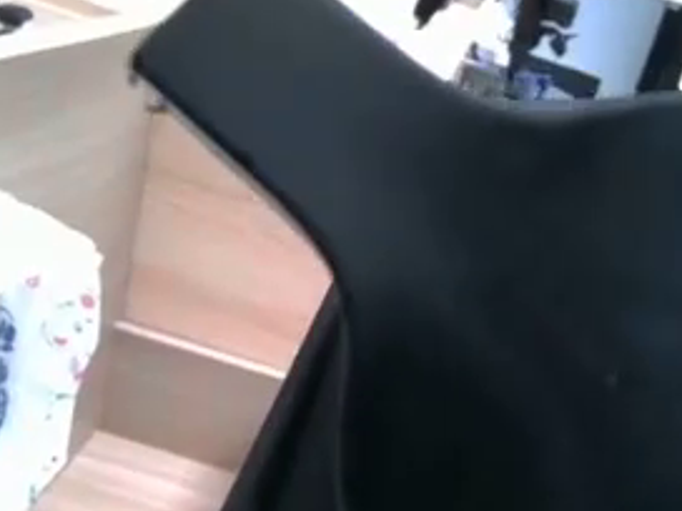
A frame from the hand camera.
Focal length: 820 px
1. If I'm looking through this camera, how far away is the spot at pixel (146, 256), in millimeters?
917
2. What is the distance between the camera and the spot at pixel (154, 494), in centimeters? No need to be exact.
91
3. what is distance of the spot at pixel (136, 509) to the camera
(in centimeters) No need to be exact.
88
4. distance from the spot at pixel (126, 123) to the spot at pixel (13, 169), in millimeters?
188
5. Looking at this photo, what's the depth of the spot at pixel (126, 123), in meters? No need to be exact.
0.80
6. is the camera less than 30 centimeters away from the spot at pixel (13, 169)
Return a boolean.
False
